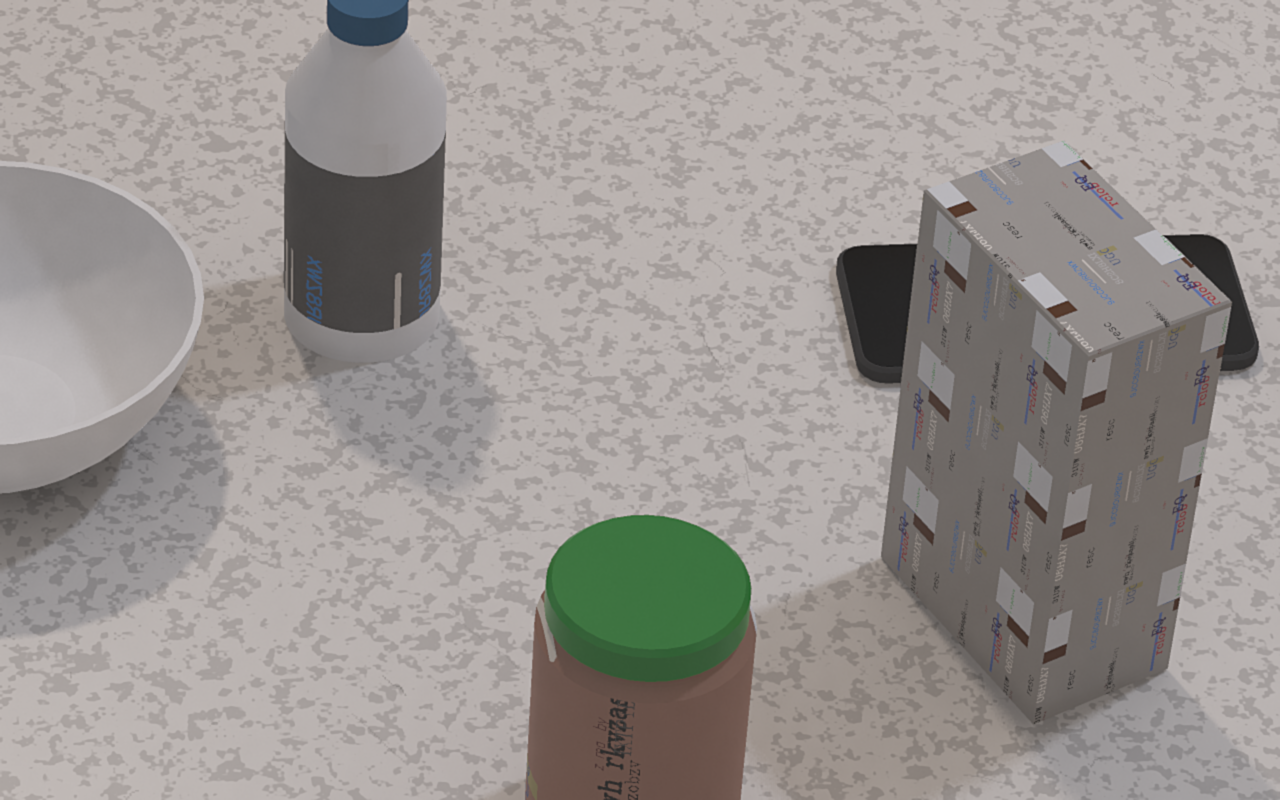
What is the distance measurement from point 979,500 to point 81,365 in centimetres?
35.8

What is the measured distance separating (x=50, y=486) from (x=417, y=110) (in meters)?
0.194

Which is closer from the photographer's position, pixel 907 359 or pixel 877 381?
pixel 907 359

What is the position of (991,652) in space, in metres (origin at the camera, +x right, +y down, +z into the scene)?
(0.126, 0.090, 1.752)

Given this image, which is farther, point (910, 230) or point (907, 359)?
point (910, 230)

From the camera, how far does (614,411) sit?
6.091ft

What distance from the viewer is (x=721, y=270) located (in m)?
1.922

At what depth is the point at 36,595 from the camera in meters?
1.766

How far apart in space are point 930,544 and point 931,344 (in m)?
0.086

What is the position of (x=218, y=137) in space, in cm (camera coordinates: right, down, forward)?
(-16.9, -10.5, 196.8)

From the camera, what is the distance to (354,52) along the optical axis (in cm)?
179.2

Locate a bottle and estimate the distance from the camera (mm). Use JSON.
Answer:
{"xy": [364, 187], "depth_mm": 1812}

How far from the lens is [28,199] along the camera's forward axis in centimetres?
185.9

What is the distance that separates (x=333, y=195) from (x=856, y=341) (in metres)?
0.214

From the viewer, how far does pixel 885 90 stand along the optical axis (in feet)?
6.606

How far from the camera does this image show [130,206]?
184.2 centimetres

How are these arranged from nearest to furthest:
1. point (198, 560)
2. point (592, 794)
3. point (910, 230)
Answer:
1. point (592, 794)
2. point (198, 560)
3. point (910, 230)

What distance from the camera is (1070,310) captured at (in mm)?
1643

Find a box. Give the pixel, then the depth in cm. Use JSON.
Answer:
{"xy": [1051, 428], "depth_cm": 166.3}
